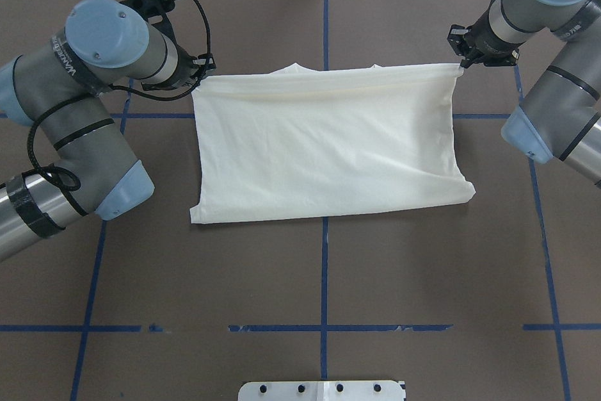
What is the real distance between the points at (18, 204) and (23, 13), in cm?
68.7
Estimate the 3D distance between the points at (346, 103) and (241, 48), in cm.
27.5
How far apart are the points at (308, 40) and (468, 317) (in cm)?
63.8
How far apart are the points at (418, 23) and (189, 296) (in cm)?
72.1
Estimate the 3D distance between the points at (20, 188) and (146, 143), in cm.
36.7
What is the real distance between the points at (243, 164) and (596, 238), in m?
0.66
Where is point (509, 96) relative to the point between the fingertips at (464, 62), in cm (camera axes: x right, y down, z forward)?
11.5, 5.0, 8.1
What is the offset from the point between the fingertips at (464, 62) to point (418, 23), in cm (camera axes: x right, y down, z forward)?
-6.1, -11.9, 13.9
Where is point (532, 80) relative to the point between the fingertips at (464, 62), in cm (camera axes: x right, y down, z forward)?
16.8, 1.4, 9.6
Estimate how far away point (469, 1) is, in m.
1.00
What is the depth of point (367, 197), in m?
0.81
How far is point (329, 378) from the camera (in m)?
0.72
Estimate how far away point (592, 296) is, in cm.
78.6
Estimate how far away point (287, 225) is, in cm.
82.1
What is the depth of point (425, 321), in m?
0.76
